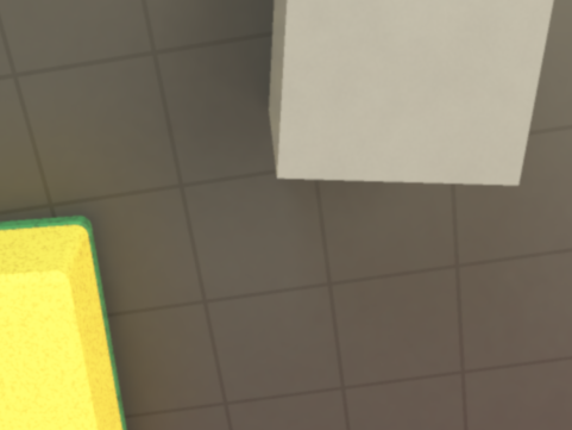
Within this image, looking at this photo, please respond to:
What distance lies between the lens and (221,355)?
10.87 inches

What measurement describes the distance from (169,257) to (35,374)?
5.7cm

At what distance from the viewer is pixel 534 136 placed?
0.25 metres

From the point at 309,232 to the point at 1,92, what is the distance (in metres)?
0.10

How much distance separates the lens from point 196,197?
0.25 meters

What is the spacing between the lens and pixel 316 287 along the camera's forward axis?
0.27 meters

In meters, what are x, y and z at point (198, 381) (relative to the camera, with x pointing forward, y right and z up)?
(0.280, -0.031, -0.058)

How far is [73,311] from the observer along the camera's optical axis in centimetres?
22.2

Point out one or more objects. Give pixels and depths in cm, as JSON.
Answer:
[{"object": "block", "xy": [409, 45], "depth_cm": 18.0}]

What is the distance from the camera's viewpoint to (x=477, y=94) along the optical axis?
0.609ft

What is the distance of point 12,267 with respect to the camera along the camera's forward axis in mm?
221

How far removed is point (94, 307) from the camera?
9.78 inches

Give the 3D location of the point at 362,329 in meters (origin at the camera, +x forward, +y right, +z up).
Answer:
(0.275, 0.026, -0.038)

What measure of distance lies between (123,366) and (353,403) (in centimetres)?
8.2
